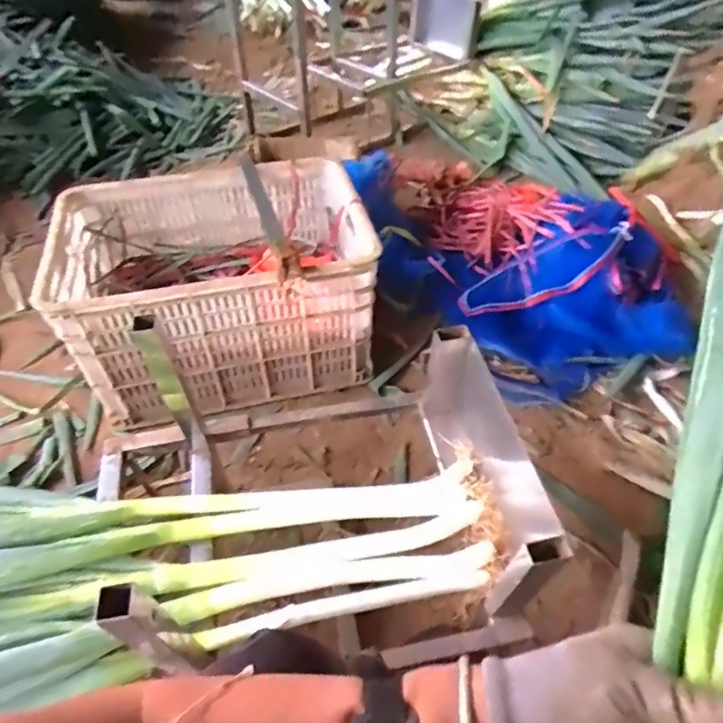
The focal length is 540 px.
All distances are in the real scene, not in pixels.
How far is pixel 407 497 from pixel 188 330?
0.439 meters

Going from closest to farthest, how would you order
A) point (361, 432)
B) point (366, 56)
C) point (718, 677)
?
point (718, 677), point (361, 432), point (366, 56)

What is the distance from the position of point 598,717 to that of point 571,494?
0.692 metres

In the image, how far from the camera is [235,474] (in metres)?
0.912

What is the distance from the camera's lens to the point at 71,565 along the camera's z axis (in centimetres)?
59.2

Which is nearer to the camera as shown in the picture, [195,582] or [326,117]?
[195,582]

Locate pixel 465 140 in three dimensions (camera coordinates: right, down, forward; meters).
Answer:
(0.320, -0.678, 1.651)

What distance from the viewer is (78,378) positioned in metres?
1.033

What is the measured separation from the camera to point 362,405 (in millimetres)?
771

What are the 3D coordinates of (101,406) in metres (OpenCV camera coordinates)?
(-0.477, 0.083, 0.984)

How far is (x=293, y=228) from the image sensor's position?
1105 mm

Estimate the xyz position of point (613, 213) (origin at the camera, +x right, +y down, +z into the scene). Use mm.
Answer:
(540, -317, 1150)

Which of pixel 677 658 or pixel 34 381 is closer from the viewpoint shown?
pixel 677 658

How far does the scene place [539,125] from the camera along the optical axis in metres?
1.573

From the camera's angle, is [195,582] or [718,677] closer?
[718,677]

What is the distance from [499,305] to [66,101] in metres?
1.377

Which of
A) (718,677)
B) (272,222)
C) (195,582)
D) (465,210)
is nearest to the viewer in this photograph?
(718,677)

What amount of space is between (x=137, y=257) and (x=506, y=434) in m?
0.801

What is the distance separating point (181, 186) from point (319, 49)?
4.569 ft

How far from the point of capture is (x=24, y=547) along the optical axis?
59.2 centimetres

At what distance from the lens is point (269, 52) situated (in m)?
1.966

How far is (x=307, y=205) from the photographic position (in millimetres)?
1067

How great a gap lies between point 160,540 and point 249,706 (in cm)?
38.5
